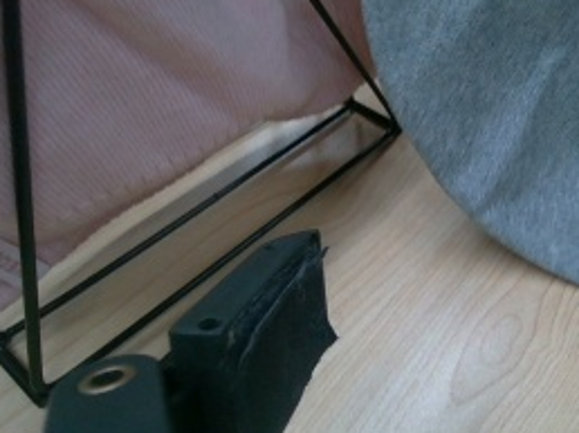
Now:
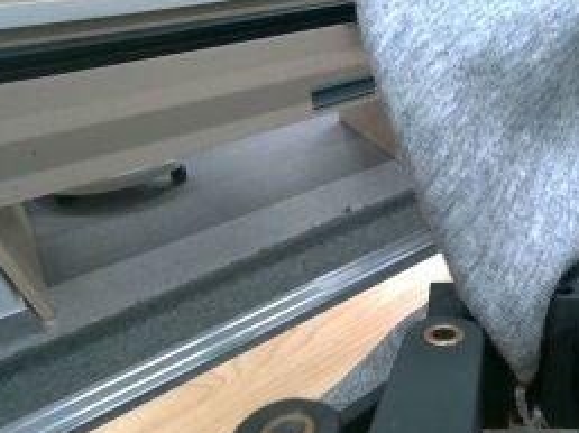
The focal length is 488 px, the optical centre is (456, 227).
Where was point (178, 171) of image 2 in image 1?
out of view
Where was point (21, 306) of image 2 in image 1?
out of view
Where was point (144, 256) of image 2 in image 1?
out of view
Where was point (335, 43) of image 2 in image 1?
out of view
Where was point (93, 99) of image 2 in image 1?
out of view
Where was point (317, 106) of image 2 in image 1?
out of view
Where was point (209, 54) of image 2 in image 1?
out of view
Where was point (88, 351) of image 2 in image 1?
out of view
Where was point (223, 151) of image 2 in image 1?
out of view
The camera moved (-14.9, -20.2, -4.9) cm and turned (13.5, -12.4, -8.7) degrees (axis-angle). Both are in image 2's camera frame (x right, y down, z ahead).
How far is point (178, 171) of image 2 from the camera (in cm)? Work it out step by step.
Match in image 1: out of view, so can't triangulate
Estimated depth ≈ 167.9 cm
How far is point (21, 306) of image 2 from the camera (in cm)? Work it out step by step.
Match in image 1: out of view, so can't triangulate
Estimated depth ≈ 114.1 cm
